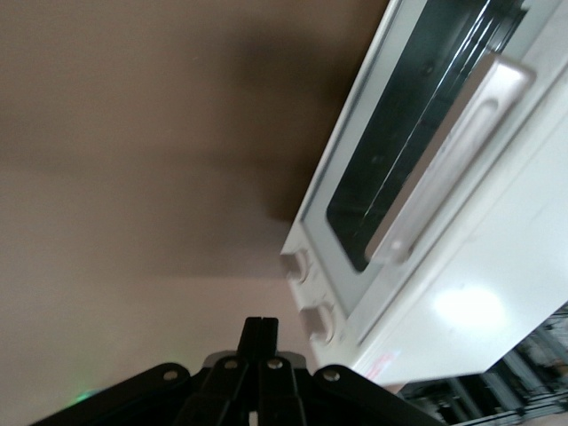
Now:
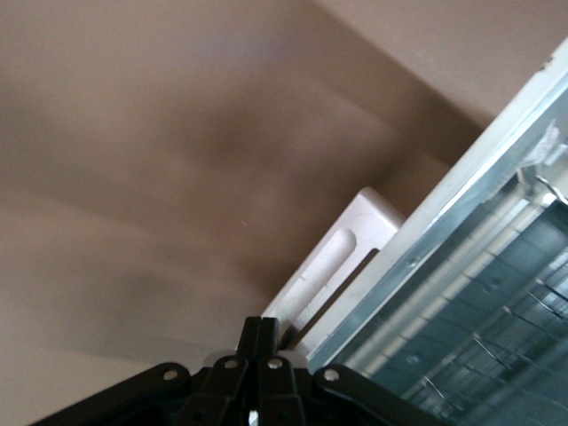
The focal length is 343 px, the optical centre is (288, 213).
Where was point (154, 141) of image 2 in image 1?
out of view
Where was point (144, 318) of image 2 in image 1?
[148, 165]
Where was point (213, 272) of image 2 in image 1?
[187, 111]
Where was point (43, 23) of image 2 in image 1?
out of view
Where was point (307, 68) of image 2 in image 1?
out of view
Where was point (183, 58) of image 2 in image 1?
out of view
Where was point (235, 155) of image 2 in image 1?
out of view
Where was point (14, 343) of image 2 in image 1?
[62, 204]
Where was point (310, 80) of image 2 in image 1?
out of view
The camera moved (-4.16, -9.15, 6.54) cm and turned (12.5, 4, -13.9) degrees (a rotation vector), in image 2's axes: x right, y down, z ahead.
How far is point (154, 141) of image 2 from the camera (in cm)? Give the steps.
Match in image 1: out of view, so can't triangulate
Estimated depth ~ 20.2 cm
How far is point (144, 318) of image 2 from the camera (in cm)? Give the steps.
Match in image 1: (148, 165)
Lens distortion: small
With the camera's turn undone = (148, 165) rotated by (-12.5, -4, 13.9) degrees = (129, 204)
Disparity in y = 204 - 318 = -114 px
Pixels from centre = 204 - 213 = -9 px
Depth = (focal length * move down - pixels from centre * move ahead) / disparity = (343 * (-9.15) - (-9) * 6.54) / (-114) = (-3138.45 - (-58.86)) / (-114) = -3079.59 / (-114) = 27.0 cm
